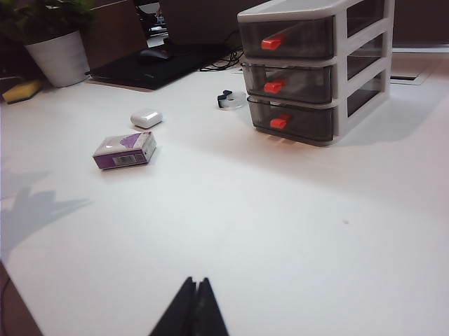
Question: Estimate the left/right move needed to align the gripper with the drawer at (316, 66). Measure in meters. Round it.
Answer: 0.10 m right or so.

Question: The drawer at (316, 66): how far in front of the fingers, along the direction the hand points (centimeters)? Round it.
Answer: About 30 cm along the axis.

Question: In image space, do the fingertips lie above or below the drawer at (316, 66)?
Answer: In the photo, the fingertips are below the drawer at (316, 66).

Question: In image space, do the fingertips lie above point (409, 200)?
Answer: No.

